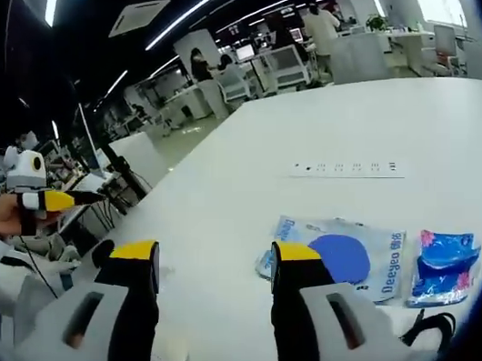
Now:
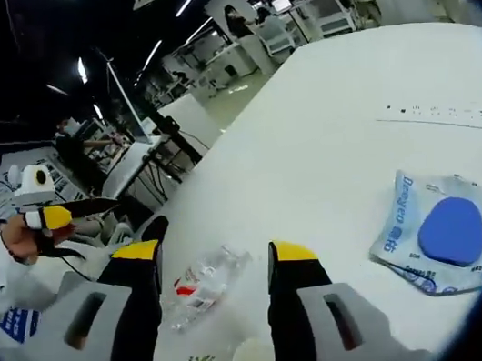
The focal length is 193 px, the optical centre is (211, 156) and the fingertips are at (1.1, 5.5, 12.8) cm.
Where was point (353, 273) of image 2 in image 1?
[242, 286]
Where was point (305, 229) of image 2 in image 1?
[213, 254]
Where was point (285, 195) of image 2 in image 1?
[204, 229]
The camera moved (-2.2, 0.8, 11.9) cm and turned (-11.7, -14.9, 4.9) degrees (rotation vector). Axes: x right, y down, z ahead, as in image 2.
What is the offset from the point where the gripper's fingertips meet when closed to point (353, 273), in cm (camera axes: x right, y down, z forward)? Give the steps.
Same point in image 1: (242, 286)
Lens distortion: too large to triangulate
Depth: about 13.5 cm
Right of the camera: about 15.3 cm
Down from the camera: about 12.6 cm
From the fingertips = (right, down, depth) - fingertips = (15.3, 12.6, 13.5) - (1.1, 5.5, 12.8) = (14.2, 7.1, 0.7) cm
Between the fingers? no
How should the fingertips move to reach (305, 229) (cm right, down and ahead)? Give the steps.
Same point in image 1: (213, 254)
Lens distortion: too large to triangulate
Depth: about 22.2 cm
Right of the camera: about 12.5 cm
Down from the camera: about 9.7 cm
From the fingertips = (right, down, depth) - fingertips = (12.5, 9.7, 22.2) - (1.1, 5.5, 12.8) = (11.4, 4.2, 9.4) cm
Between the fingers? no
